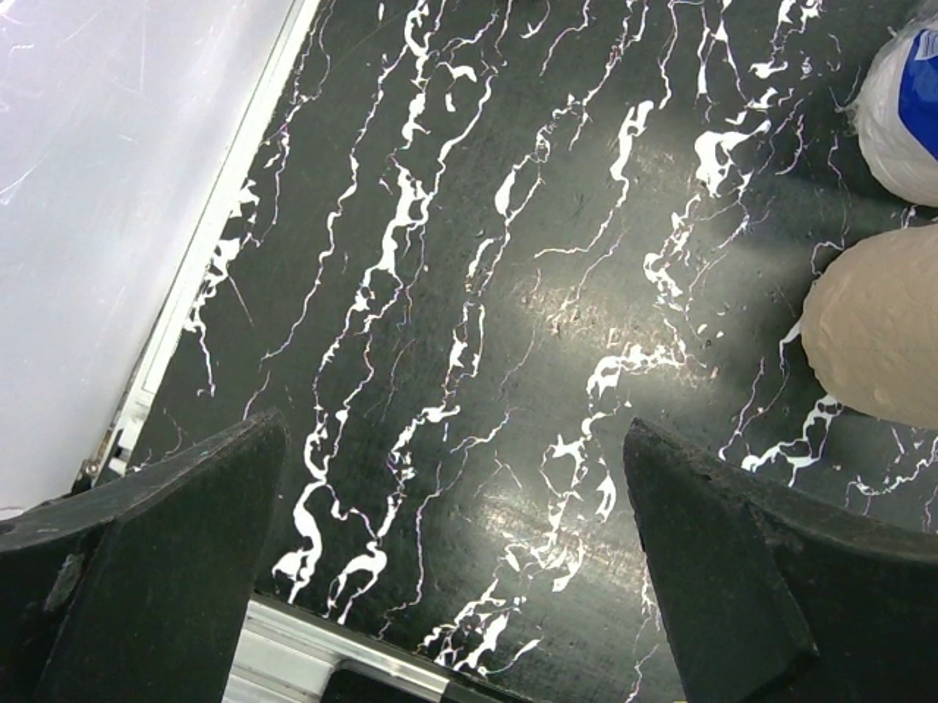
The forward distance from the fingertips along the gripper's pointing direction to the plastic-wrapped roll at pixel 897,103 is 21.0 centimeters.
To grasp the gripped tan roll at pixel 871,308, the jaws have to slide right.
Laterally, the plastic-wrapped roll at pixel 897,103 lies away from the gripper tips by 22.8 centimeters to the right.
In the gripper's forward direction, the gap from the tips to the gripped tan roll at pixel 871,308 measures 12.8 centimeters.
